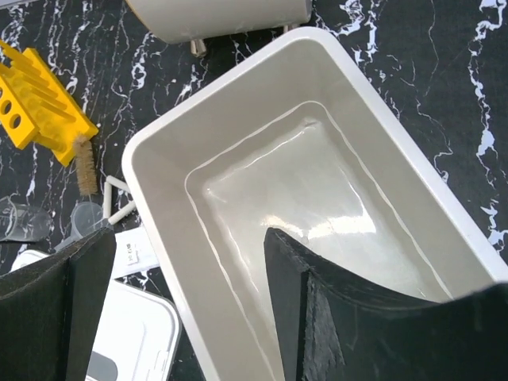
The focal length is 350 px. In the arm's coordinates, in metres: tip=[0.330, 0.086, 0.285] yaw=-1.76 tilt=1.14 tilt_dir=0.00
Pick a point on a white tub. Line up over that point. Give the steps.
White tub: at (282, 151)
Spot straight below the gripper: (286, 258)
Error right in the image: about 0.003 m
Error up in the image: about 0.127 m
Image right, in the arm's axes = (cos(yaw), sin(yaw)) = (cos(-1.76), sin(-1.76)) = (-0.188, -0.982)
Image up, in the arm's axes = (-sin(yaw), cos(yaw)) = (0.982, -0.188)
Move = error right * image right + error up * image up = 0.003 * (-0.188, -0.982) + 0.127 * (0.982, -0.188) = (0.124, -0.027) m
New position = tip + move = (0.330, 0.086) + (0.124, -0.027) = (0.454, 0.059) m
Length of the move = sqrt(0.124^2 + (-0.027)^2) = 0.127 m
Already lined up (within 0.02 m)? 0.127 >= 0.02, so no
